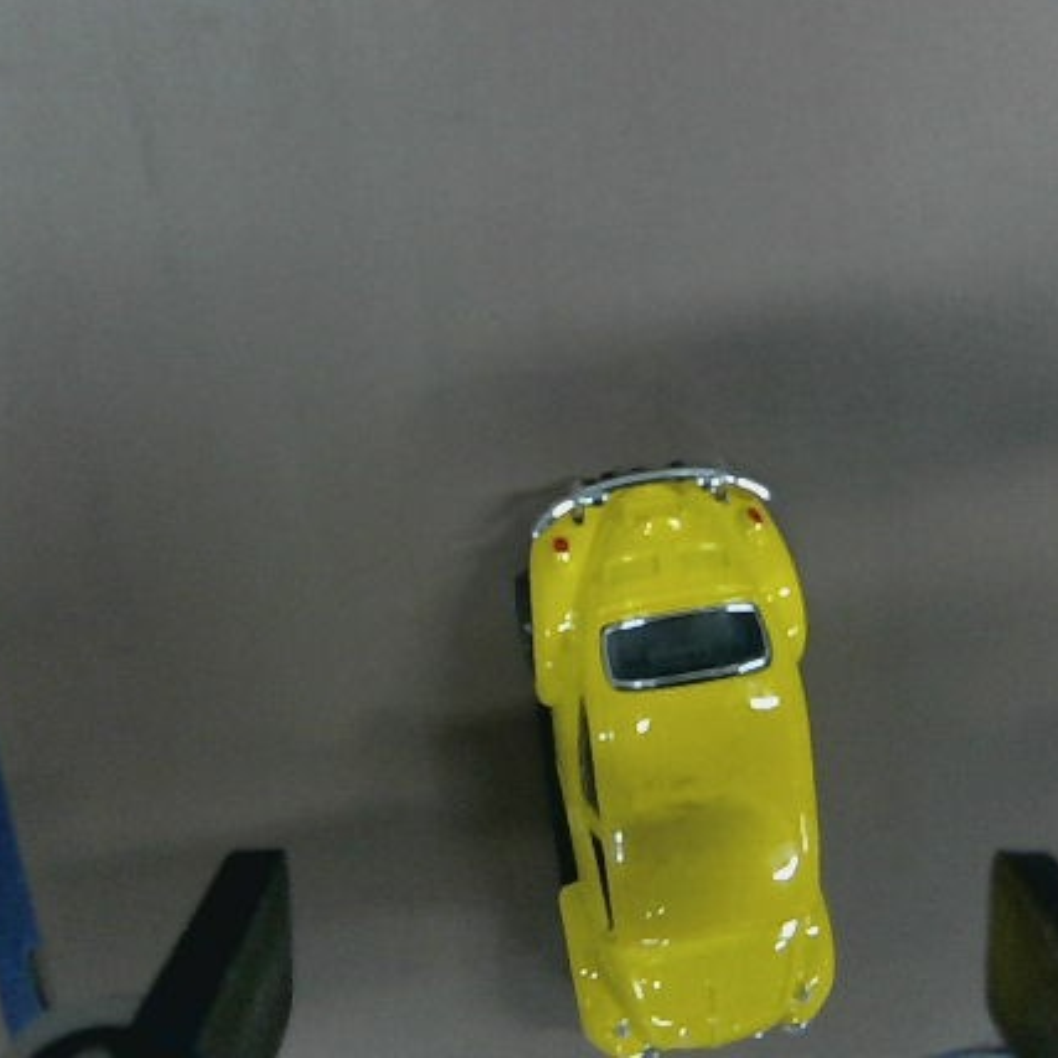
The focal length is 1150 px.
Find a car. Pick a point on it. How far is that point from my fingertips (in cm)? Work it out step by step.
Where the fingertips would meet: at (628, 879), depth ≈ 16.0 cm
Car: at (662, 593), depth ≈ 18.4 cm
Ahead = object depth - fingertip depth = 18.4 - 16.0 = 2.4 cm
Right of the fingertips ≈ 0.7 cm
Down from the fingertips ≈ -3.7 cm
Straight-line distance = sqrt(ahead^2 + right^2 + down^2) = sqrt(2.4^2 + 0.7^2 + (-3.7)^2) = 4.5 cm
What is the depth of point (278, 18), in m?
0.18
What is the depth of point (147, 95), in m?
0.18
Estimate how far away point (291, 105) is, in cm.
18.6
